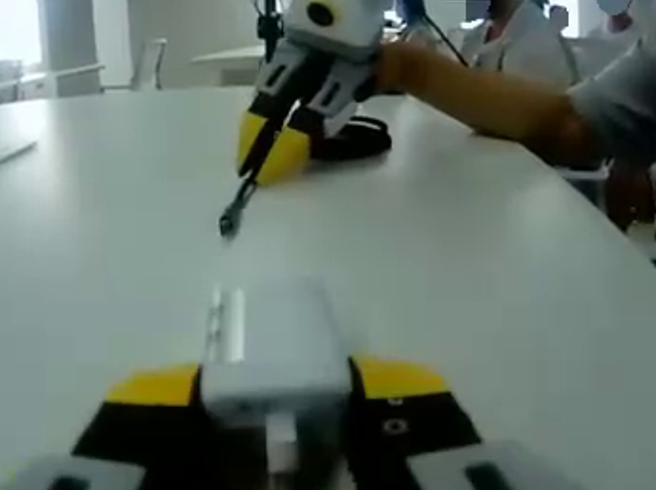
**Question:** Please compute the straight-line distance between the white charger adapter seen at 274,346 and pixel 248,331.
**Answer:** Roughly 0.010 m in a straight line.

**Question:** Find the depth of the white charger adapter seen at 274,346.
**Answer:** Around 0.099 m.

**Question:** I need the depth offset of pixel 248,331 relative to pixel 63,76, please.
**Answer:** Something like -2.621 m.

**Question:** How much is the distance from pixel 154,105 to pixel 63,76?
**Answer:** 3.131 m

